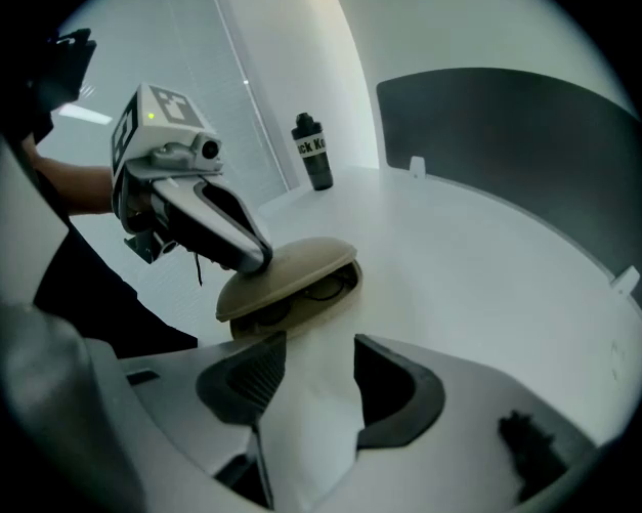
Input: I need to know: is the spot at pixel (x=190, y=195) nearer the camera than the spot at pixel (x=416, y=276) is?
Output: Yes.
Input: I need to know: is the case at (x=288, y=273) nearer the camera than the spot at pixel (x=268, y=346) is?
Output: No.
Input: I need to know: is the spot at pixel (x=421, y=161) nearer the camera than the spot at pixel (x=314, y=398) is?
Output: No.
